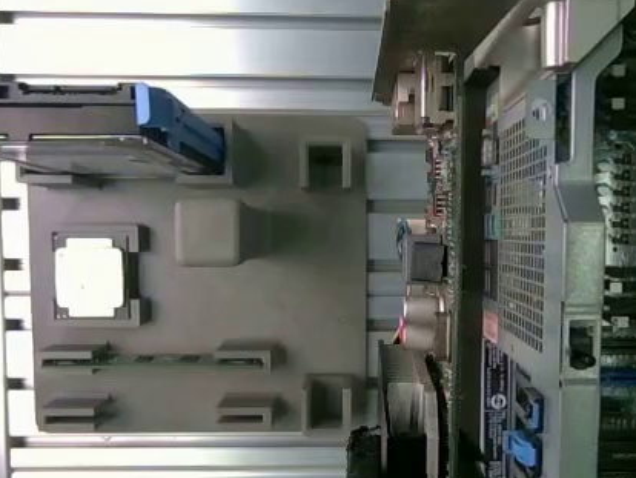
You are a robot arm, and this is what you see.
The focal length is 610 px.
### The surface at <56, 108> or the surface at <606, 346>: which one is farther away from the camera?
the surface at <606, 346>

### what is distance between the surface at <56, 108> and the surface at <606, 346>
about 336 mm

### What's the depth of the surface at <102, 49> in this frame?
about 417 mm

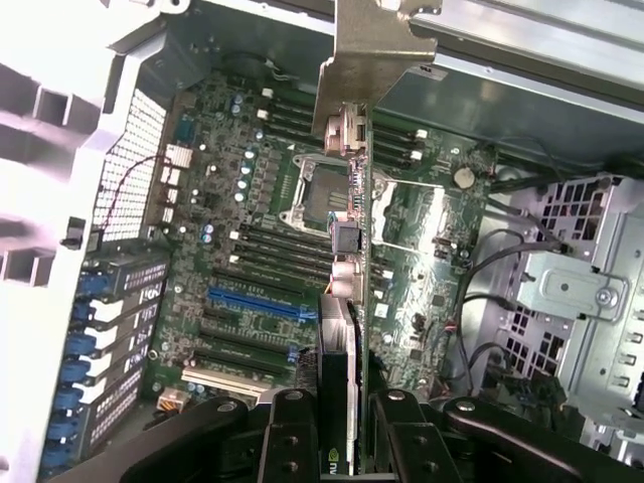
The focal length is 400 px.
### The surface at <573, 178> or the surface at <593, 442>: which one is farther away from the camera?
the surface at <573, 178>

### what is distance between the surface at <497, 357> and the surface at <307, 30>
about 351 mm

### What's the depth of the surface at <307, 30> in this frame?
about 233 mm

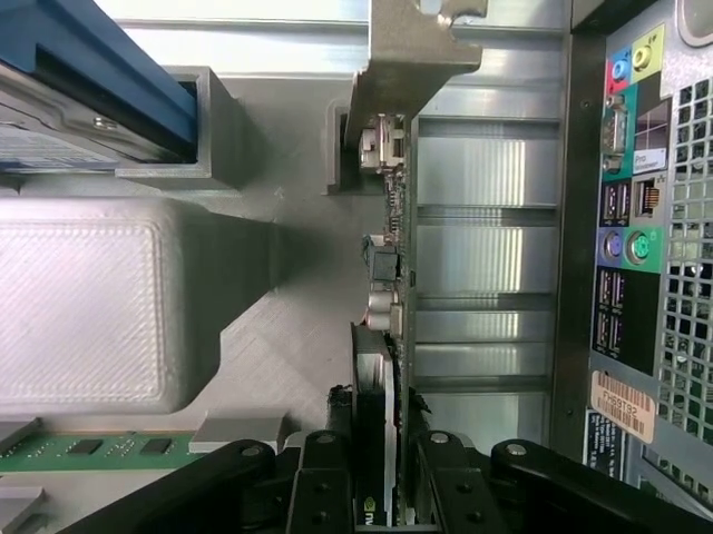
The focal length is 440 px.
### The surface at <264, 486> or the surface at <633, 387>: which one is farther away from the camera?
the surface at <633, 387>

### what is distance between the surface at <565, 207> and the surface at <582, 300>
about 41 mm

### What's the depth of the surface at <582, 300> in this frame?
about 189 mm

